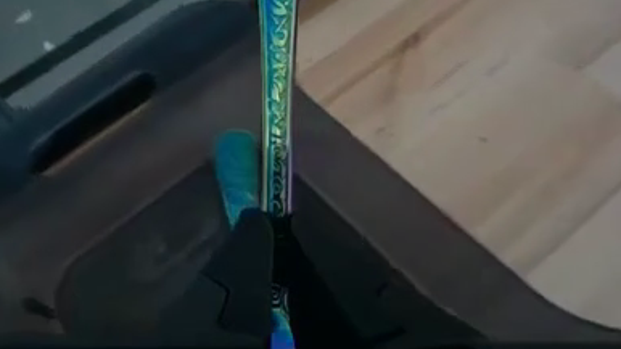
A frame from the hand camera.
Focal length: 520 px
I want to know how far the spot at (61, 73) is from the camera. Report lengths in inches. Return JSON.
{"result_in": 53.3}
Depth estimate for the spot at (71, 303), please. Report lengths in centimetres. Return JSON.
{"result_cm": 21.6}
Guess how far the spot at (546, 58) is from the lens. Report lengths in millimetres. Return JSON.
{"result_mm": 268}
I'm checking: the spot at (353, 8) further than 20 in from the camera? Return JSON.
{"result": false}
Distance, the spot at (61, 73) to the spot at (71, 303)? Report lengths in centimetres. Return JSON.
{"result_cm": 132.4}
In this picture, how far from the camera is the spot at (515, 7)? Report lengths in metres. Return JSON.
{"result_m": 0.285}
